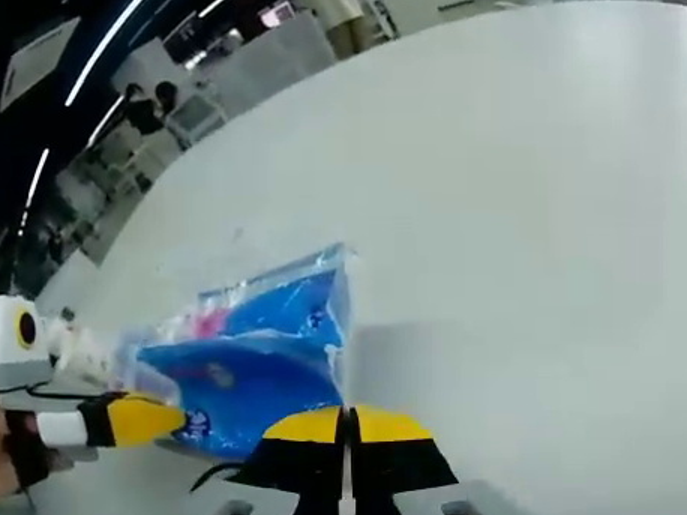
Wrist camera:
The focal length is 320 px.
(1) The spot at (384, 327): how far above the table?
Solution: 0.0 in
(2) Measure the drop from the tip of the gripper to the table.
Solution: 1.6 in
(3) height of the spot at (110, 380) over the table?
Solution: 0.8 in
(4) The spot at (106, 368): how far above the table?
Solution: 1.2 in
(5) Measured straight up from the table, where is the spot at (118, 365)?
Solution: 0.9 in
